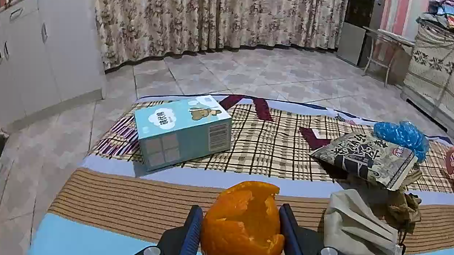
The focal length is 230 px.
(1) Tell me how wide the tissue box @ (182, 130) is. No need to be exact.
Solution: ~11 centimeters
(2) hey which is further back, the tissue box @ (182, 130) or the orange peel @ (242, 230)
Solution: the tissue box
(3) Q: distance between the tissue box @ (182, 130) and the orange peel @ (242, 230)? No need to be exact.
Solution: ~17 centimeters
